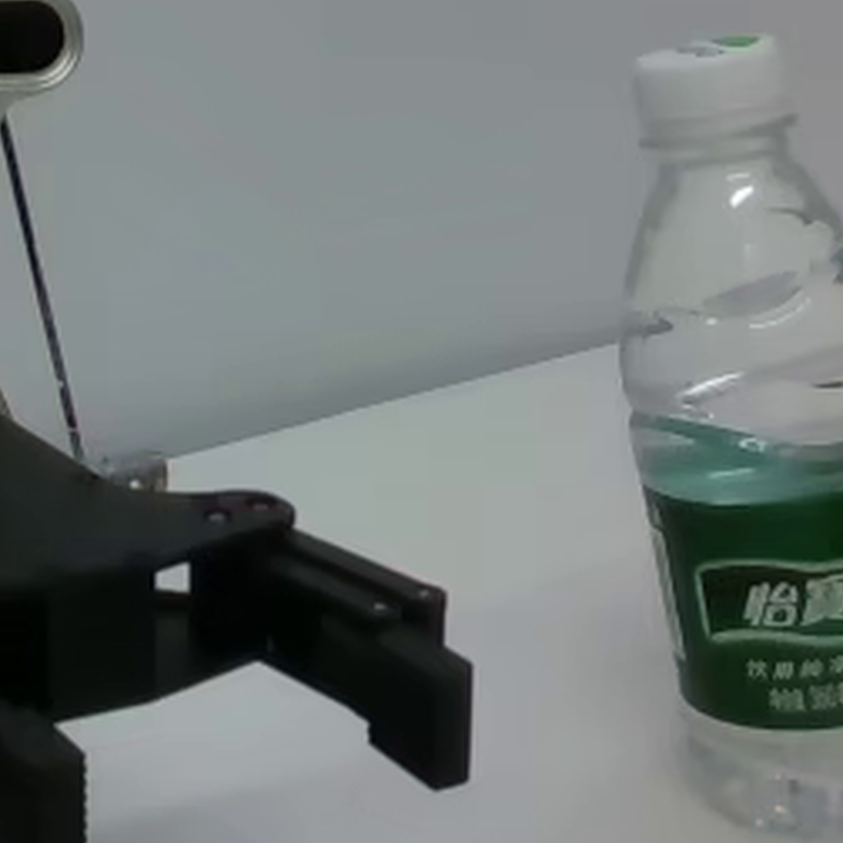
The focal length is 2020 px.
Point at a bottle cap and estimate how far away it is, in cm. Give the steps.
Pixel: (714, 85)
Opposite edges: (637, 100), (785, 75)
Apparent size = √((785 - 637)² + (100 - 75)²) = 150 px
Physical size ≈ 3.1 cm
Distance = focal length · physical size / apparent size = 2020 · 3.1 / 150 = 41.7 cm
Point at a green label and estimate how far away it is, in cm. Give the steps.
Pixel: (801, 617)
Opposite edges: (783, 502), (818, 727)
Apparent size = √((818 - 783)² + (727 - 502)²) = 228 px
Physical size ≈ 5.2 cm
Distance = focal length · physical size / apparent size = 2020 · 5.2 / 228 = 46.1 cm
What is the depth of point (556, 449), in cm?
77.0
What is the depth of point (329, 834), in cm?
51.3
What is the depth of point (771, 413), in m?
0.441
